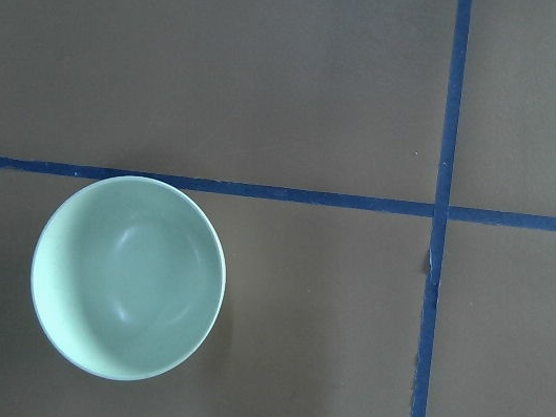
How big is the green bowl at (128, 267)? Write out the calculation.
Real size ≈ 13.6 cm
Opposite edges: (128, 176), (128, 379)
Size in pixels = 379 - 176 = 203 px
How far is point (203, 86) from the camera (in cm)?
38.6
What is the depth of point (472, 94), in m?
0.363
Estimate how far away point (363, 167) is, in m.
0.369
